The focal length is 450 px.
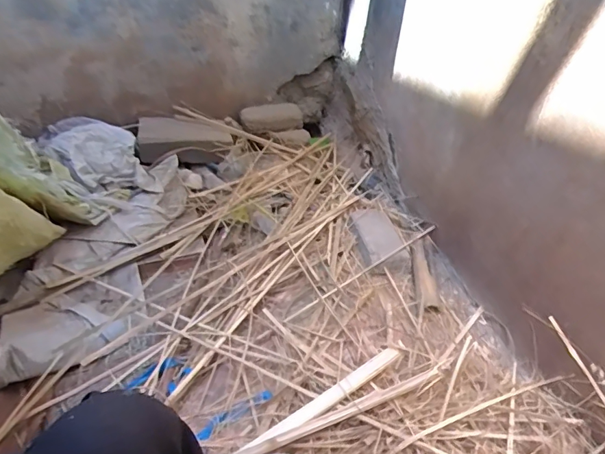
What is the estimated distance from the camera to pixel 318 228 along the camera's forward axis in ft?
4.021

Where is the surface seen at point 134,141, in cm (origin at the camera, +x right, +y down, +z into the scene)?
(-48.1, -24.5, 131.2)

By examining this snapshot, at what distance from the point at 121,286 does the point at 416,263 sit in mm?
714

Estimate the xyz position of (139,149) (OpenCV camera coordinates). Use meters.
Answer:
(-0.467, -0.224, 1.312)

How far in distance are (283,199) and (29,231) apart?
633 mm

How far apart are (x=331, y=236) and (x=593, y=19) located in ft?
2.495

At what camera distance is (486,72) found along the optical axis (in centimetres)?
129.9

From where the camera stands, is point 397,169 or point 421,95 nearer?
point 421,95

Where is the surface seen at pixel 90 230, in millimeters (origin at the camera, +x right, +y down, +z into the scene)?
(-502, 9, 1090)

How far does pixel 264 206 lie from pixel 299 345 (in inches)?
17.88

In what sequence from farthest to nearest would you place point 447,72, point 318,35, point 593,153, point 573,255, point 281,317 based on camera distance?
point 318,35
point 447,72
point 281,317
point 573,255
point 593,153

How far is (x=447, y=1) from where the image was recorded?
112.1 centimetres

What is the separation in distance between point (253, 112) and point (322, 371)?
892 millimetres

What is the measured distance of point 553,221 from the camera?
30.88 inches

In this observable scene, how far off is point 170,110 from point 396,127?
0.716 metres

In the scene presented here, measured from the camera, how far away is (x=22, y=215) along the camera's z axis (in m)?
0.836

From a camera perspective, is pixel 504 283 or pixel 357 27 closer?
pixel 504 283

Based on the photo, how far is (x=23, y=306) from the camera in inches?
37.87

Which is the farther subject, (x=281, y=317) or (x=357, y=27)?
(x=357, y=27)

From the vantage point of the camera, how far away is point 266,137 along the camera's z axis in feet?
4.816

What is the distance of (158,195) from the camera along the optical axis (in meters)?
1.216

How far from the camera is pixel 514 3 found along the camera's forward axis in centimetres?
116.9

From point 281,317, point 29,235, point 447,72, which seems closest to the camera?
point 29,235
